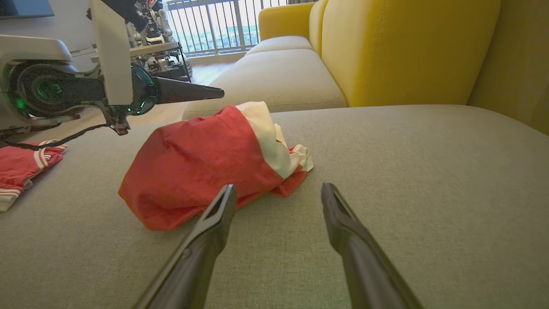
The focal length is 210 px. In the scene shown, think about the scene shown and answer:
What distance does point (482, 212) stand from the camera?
21.2 centimetres

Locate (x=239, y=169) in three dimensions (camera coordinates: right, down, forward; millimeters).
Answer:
(-34, -3, 204)

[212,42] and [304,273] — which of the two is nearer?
[304,273]

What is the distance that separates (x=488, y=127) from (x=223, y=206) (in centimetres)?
48.2

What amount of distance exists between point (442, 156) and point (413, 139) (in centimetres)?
5.1

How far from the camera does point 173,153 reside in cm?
21.9

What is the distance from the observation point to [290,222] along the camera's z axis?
0.225m

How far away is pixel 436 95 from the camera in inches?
22.35

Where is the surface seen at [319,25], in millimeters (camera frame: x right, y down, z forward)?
(321, -1055, 1501)

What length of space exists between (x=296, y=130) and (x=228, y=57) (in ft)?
12.824

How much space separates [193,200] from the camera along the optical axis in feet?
0.687

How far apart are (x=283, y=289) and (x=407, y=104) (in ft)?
2.043

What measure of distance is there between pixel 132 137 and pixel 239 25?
154.54 inches

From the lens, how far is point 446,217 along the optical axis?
21.2cm

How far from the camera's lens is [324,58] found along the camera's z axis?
4.115 feet

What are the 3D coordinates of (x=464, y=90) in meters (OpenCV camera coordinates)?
(0.514, -0.221, 0.554)

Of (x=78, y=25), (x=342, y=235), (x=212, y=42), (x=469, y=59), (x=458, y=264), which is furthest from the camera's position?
(x=212, y=42)

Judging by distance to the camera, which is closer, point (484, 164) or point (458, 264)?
point (458, 264)

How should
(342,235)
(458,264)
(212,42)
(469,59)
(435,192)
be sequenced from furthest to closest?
(212,42) → (469,59) → (435,192) → (458,264) → (342,235)

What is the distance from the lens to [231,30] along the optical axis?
3.575 m

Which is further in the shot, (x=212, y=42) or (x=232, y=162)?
(x=212, y=42)

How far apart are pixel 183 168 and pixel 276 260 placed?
0.129 meters

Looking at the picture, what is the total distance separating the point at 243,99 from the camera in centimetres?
68.3
